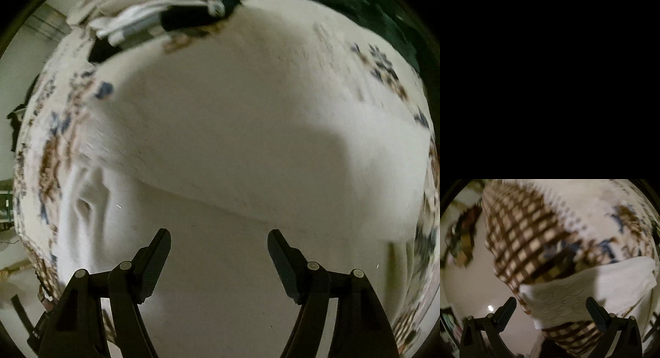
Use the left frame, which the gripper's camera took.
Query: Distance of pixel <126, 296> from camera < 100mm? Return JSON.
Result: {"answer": true}
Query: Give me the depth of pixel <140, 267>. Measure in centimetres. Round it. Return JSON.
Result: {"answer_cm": 7}
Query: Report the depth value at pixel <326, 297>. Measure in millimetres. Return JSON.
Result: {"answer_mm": 46}
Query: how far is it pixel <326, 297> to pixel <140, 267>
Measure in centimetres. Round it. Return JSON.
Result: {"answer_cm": 8}
